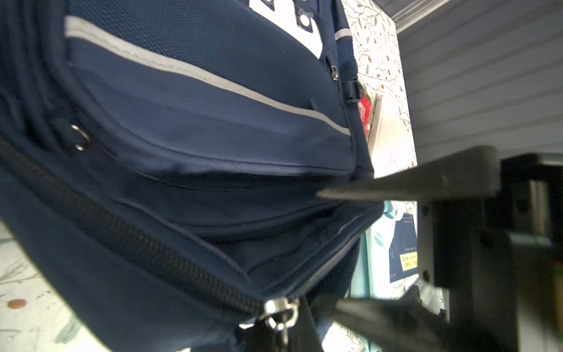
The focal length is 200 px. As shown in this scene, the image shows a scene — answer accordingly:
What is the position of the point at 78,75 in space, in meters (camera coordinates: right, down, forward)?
(-0.072, -0.034, 0.070)

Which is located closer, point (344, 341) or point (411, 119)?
point (344, 341)

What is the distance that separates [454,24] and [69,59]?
85.3cm

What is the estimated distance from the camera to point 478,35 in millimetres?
538

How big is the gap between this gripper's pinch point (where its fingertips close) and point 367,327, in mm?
46

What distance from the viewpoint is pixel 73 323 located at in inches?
5.58

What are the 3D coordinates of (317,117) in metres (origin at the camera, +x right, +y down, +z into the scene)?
(0.030, -0.046, 0.167)

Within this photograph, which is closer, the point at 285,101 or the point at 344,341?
the point at 285,101

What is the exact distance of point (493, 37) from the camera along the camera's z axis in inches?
20.40

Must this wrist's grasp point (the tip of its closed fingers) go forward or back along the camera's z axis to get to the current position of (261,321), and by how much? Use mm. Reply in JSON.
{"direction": "back", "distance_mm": 26}

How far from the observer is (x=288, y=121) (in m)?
0.14

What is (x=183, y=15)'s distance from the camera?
0.11 m

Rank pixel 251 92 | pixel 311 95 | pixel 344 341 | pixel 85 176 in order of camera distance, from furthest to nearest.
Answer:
pixel 344 341 → pixel 311 95 → pixel 251 92 → pixel 85 176

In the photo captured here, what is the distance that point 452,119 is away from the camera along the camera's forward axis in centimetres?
59.0

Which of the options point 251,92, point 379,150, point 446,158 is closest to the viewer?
point 446,158

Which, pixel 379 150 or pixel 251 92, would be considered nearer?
pixel 251 92

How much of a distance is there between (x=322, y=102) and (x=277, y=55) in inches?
2.26

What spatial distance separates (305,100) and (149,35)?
0.385ft

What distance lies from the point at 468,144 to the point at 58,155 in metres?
0.80

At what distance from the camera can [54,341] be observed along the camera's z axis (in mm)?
136

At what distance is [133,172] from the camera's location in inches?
3.22

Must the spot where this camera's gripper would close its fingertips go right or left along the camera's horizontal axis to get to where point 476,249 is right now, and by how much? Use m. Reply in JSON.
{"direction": "right", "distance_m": 0.097}

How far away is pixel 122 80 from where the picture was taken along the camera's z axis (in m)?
0.08

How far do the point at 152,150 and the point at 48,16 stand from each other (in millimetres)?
52

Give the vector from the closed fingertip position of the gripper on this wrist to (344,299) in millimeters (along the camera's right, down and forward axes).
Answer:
(34, 11, 12)

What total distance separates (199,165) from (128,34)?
0.06 meters

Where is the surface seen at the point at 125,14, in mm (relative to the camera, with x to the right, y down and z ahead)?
(-67, -65, 85)
